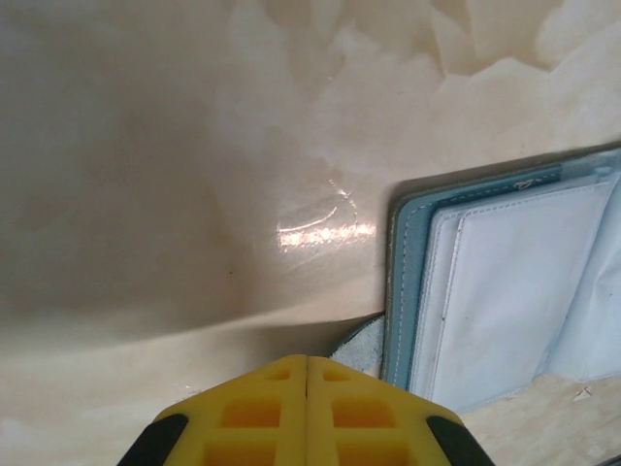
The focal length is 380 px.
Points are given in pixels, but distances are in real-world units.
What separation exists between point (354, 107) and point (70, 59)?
0.06 m

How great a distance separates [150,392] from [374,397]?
6.7 centimetres

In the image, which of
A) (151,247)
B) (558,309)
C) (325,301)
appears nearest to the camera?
(151,247)

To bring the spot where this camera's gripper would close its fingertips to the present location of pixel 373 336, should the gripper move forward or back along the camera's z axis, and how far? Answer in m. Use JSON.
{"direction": "forward", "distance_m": 0.028}

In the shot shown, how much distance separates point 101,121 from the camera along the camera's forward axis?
0.234 feet

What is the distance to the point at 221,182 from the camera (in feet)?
0.28

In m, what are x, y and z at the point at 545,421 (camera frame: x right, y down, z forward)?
(0.135, 0.104, 0.211)

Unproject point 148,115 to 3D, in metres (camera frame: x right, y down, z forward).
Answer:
(-0.030, -0.023, 0.074)

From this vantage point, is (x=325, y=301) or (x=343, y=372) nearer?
(x=343, y=372)

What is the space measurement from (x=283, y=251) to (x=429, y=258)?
0.137 ft

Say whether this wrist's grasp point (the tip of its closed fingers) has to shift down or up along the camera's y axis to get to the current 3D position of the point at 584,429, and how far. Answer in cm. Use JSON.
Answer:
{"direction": "down", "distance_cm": 8.7}

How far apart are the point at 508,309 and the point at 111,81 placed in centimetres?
13.3

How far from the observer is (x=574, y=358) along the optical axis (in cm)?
15.7

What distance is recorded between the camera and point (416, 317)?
0.393 ft

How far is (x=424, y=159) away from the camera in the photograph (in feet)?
0.33

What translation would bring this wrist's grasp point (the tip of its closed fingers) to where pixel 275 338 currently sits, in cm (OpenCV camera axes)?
(-0.9, -0.4, 1.8)

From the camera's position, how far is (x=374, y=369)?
132 mm

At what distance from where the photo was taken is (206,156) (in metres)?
0.08

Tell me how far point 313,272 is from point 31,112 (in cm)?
7.1

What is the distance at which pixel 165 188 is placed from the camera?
8.1 cm

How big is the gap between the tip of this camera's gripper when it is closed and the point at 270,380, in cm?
1.8

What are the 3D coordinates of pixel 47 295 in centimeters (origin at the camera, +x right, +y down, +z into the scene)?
(-5.6, 1.3, 8.3)

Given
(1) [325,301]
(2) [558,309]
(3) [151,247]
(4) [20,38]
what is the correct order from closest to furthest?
(4) [20,38], (3) [151,247], (1) [325,301], (2) [558,309]

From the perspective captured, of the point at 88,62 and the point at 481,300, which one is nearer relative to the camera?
the point at 88,62

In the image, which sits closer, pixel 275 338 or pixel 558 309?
pixel 275 338

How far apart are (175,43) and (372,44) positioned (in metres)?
0.04

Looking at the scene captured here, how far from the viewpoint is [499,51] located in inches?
3.68
